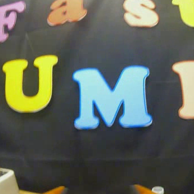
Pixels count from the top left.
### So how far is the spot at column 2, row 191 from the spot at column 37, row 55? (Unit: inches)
It comes to 28.6 in.

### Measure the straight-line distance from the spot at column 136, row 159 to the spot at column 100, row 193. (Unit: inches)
10.1 in

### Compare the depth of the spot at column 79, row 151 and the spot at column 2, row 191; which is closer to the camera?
The spot at column 2, row 191, by the look of it.

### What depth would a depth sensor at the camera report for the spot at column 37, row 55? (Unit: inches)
Somewhere near 35.0 in.

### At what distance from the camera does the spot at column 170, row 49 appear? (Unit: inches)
Roughly 31.9 in from the viewpoint.

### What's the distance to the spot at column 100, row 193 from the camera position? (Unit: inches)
The depth is 29.8 in.

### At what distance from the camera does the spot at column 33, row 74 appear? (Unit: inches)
I'd estimate 34.5 in.

